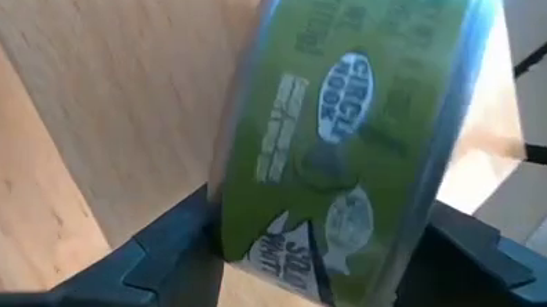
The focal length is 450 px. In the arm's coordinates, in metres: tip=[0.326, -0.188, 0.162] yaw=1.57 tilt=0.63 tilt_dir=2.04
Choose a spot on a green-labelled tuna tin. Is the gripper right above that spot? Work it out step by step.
Green-labelled tuna tin: pixel (368, 108)
Spot straight below the gripper: (250, 177)
Gap right in the picture ~ -0.020 m, ignoring height (the point only appears right of the landing spot because of the viewpoint)
Gap up in the picture ~ 0.024 m
Picture right, in the arm's axes = (cos(yaw), sin(yaw)) = (cos(1.57), sin(1.57)) = (0.001, 1.000)
Picture up, in the arm's axes = (-sin(yaw), cos(yaw)) = (-1.000, 0.001)
Move = gap right * picture right + gap up * picture up = -0.020 * (0.001, 1.000) + 0.024 * (-1.000, 0.001) = (-0.024, -0.020) m
Target = tip + move = (0.326, -0.188) + (-0.024, -0.020) = (0.302, -0.208) m
Distance to move = sqrt((-0.024)**2 + (-0.020)**2) = 0.031 m
Lined up (within 0.02 m)? 0.031 >= 0.02, so no
